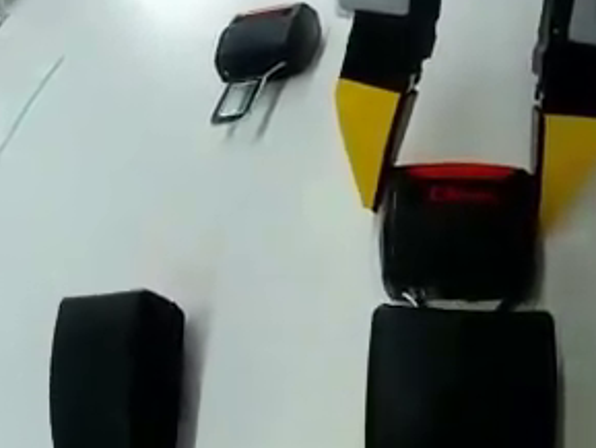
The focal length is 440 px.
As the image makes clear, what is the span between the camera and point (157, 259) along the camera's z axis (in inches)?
7.38

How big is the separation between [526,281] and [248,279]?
10.1cm

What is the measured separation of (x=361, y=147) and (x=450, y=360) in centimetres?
7.7

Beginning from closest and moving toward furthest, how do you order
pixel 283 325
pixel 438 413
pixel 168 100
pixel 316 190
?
pixel 438 413, pixel 283 325, pixel 316 190, pixel 168 100

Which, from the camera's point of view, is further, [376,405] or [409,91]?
[409,91]

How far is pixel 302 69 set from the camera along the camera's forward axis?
22.6cm

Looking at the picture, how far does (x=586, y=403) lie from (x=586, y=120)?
9.1 cm

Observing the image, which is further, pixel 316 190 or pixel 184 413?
pixel 316 190

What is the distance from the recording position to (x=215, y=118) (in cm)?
21.7

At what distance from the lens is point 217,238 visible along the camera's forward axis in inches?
7.18

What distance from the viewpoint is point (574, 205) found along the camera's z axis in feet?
0.47

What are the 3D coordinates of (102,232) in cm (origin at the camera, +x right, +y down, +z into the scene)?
(-10.3, 0.0, 21.0)

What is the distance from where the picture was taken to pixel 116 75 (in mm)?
301

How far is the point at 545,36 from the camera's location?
10.8 centimetres

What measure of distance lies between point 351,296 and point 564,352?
0.247 feet

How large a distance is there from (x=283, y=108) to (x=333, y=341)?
12.2 cm

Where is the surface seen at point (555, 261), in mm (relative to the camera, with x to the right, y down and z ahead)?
(89, 12, 133)

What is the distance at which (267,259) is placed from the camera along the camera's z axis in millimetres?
169

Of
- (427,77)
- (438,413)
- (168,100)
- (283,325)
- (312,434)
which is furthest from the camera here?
(168,100)

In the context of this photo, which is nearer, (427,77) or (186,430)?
(186,430)

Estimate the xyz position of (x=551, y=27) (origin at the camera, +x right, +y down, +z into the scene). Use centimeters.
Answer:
(6.8, -6.2, 10.4)

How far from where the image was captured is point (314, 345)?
0.14 m

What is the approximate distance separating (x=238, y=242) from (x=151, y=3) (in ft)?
1.04
